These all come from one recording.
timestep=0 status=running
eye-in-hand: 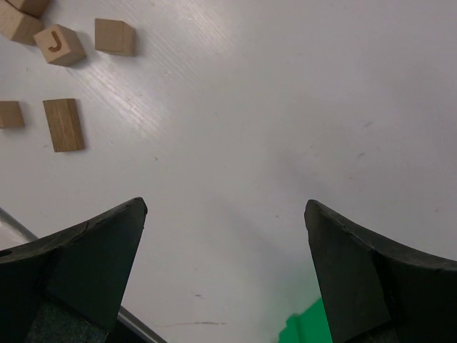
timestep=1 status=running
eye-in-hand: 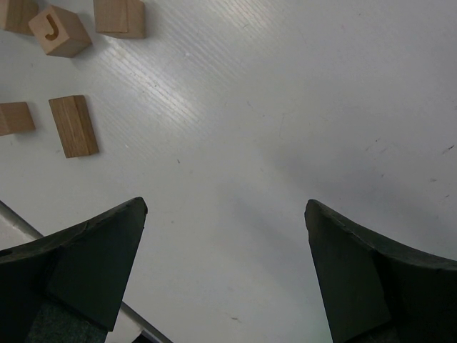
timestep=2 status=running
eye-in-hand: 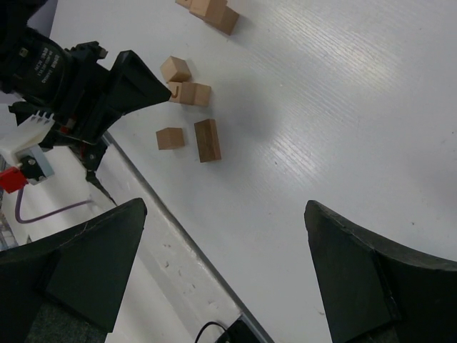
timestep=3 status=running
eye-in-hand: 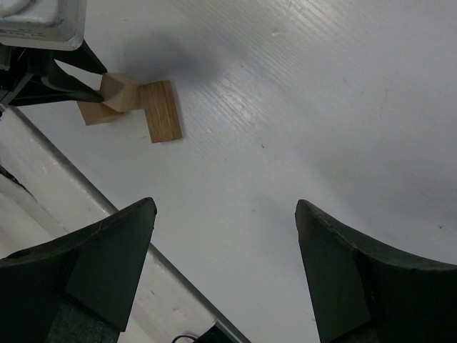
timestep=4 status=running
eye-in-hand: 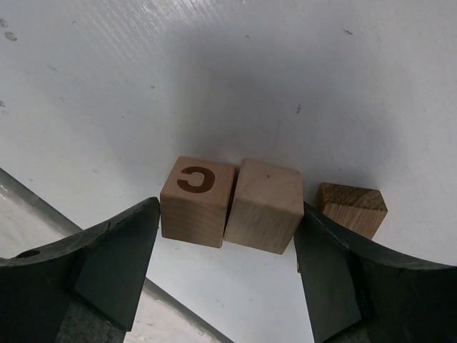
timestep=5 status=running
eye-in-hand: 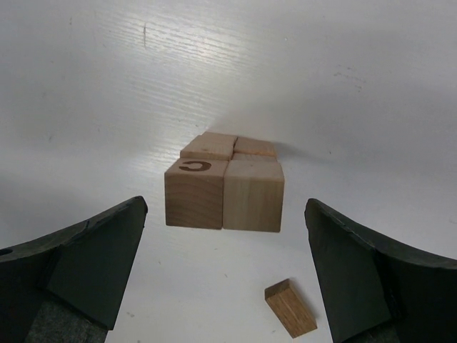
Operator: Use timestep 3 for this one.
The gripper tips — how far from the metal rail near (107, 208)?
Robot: Distance is 10.6 inches.
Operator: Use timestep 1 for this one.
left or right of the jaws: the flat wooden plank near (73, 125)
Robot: Left for the flat wooden plank near (73, 125).
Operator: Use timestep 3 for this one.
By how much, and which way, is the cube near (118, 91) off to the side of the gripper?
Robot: Probably 4.3 inches to the left.
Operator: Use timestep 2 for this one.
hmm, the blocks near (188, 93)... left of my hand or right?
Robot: Left!
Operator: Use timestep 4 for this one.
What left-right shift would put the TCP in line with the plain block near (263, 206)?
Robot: Maybe 0.7 inches to the right.
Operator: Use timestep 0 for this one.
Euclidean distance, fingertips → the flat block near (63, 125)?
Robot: 10.3 inches.
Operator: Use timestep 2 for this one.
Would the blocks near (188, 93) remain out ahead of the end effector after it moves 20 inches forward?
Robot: No
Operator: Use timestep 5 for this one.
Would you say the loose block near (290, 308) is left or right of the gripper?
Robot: Right, as far as I can tell.
